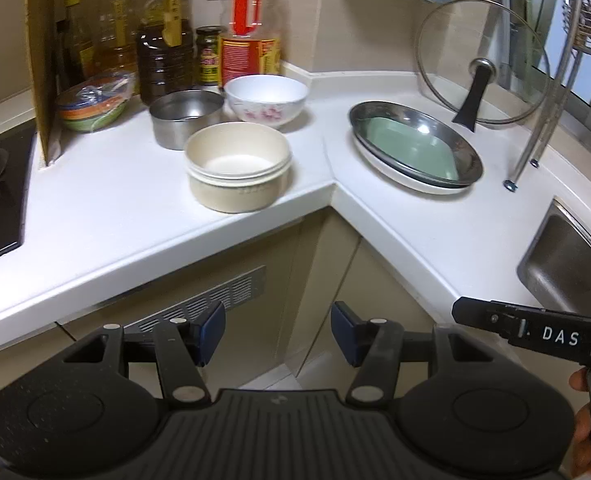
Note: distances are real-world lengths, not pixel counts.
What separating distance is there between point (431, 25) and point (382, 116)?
0.406 m

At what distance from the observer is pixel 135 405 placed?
0.168ft

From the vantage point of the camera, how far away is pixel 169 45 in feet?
1.317

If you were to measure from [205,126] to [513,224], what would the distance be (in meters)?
0.469

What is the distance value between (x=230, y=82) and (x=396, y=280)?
372 millimetres

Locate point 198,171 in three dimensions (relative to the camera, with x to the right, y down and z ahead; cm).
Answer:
(-9.4, -6.6, 28.0)

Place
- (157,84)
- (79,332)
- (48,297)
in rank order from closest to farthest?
(48,297), (79,332), (157,84)

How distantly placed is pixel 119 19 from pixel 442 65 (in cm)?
80.5

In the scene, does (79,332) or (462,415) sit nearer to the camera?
(462,415)

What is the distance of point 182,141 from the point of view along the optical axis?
0.375 m

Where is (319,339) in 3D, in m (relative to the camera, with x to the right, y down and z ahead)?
(0.055, 0.219, 0.647)

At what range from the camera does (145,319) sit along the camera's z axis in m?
0.355

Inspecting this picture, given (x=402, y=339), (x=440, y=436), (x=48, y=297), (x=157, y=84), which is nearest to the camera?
(x=440, y=436)

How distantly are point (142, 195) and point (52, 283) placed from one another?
0.477ft

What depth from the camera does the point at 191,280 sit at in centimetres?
36.5

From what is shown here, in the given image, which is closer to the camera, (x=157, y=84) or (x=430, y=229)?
(x=430, y=229)

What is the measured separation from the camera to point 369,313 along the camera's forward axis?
1.452ft

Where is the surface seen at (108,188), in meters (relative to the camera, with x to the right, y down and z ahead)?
(-0.229, -0.063, 0.321)

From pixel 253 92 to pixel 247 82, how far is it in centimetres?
2.0

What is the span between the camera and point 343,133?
462 millimetres

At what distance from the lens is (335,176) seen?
0.379 metres

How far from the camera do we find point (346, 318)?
115 millimetres

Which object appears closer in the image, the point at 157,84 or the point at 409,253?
the point at 409,253
